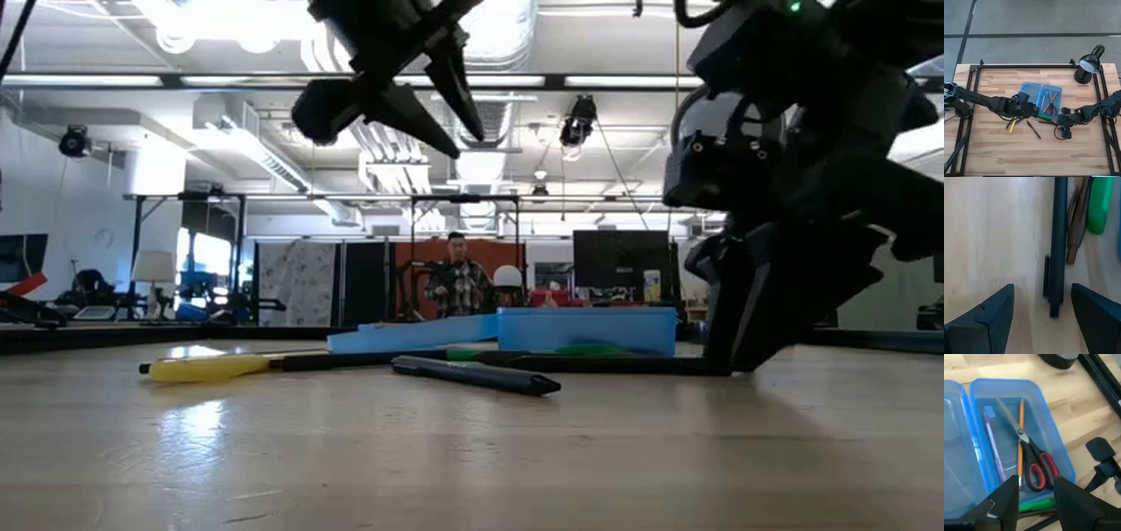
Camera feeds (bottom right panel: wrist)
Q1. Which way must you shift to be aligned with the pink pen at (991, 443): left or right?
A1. left

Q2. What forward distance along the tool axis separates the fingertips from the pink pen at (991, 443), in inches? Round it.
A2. 8

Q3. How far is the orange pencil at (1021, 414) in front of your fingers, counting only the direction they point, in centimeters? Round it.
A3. 26

